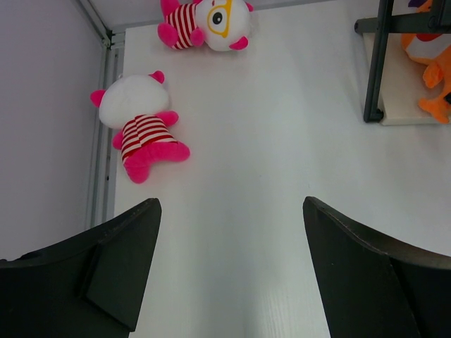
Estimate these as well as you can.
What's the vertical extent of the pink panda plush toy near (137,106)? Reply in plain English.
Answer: In this pose, the height of the pink panda plush toy near (137,106) is 0.079 m.
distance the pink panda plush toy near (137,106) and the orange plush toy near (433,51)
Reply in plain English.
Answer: The Euclidean distance from the pink panda plush toy near (137,106) to the orange plush toy near (433,51) measures 0.512 m.
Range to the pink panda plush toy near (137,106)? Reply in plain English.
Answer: The depth of the pink panda plush toy near (137,106) is 0.480 m.
